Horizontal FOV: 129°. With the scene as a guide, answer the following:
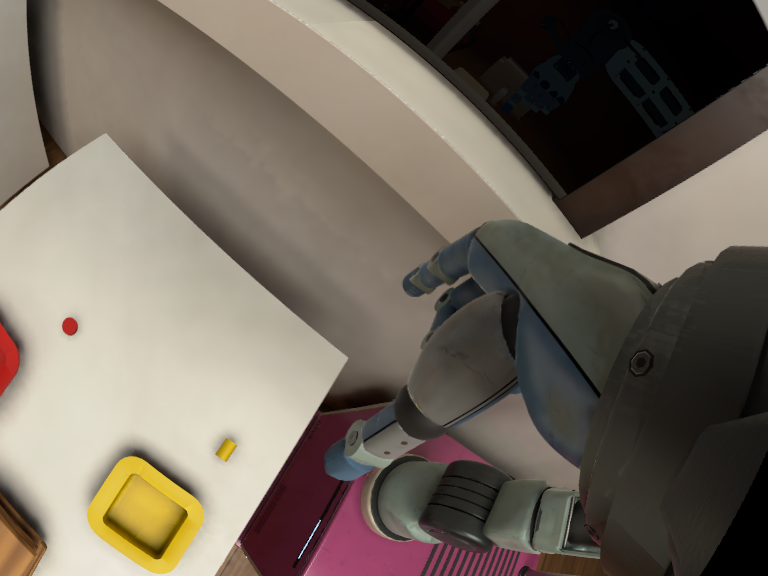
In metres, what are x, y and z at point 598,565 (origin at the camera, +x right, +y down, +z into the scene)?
(1.829, 2.366, 1.793)

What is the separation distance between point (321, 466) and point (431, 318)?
0.463 m

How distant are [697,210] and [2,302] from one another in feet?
2.969

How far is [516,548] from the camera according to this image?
14.37 inches

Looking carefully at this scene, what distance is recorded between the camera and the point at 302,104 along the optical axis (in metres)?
0.261

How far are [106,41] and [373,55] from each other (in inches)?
29.99

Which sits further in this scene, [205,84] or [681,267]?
[205,84]

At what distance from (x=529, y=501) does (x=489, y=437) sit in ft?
1.778

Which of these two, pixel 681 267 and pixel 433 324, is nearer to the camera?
pixel 433 324

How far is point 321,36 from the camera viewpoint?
20.9 centimetres

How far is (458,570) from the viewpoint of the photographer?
60.7 cm

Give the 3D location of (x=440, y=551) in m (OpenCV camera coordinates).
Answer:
(0.129, 0.604, 0.609)

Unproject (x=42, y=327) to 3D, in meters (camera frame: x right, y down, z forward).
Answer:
(-0.453, 0.052, 0.286)

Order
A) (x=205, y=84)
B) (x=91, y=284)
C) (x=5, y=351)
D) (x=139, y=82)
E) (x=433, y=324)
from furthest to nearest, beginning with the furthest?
(x=139, y=82) → (x=205, y=84) → (x=91, y=284) → (x=5, y=351) → (x=433, y=324)

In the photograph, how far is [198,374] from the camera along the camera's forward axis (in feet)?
1.317

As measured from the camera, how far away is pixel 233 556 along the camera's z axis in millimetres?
820

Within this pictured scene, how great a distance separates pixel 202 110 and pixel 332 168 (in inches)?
11.47

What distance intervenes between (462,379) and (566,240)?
0.284m

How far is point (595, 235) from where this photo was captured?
37.4cm

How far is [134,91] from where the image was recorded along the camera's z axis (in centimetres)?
52.7

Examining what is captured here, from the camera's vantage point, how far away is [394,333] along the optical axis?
71.2 cm

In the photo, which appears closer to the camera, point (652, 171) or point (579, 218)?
point (652, 171)

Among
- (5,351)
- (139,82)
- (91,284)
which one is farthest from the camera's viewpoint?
(139,82)
